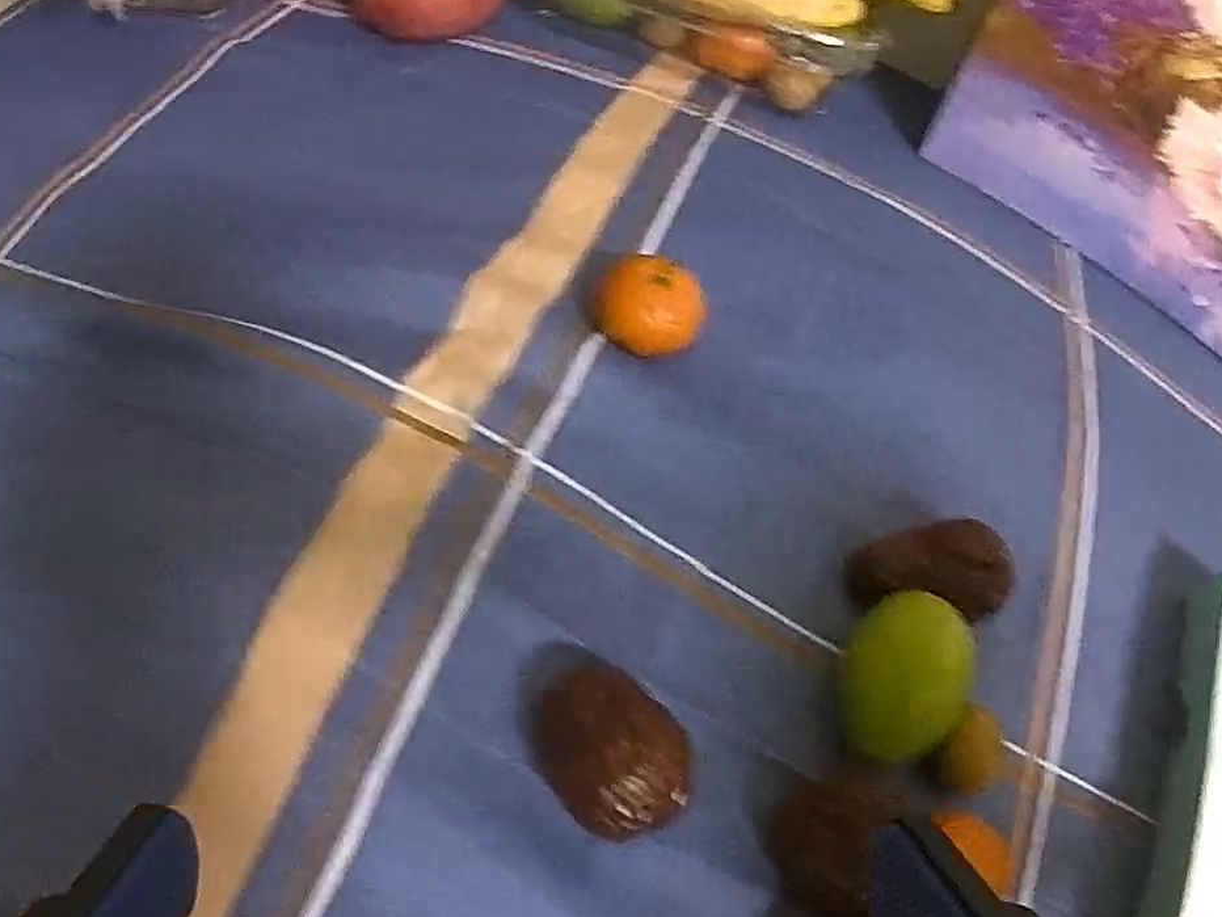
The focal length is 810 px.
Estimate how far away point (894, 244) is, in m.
0.299
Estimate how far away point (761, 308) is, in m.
0.271
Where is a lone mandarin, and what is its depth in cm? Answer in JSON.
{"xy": [649, 302], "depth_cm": 23.9}
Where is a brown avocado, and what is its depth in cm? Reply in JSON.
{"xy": [615, 752], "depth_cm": 18.1}
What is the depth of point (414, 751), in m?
0.198
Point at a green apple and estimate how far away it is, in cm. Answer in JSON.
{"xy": [906, 672], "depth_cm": 19.2}
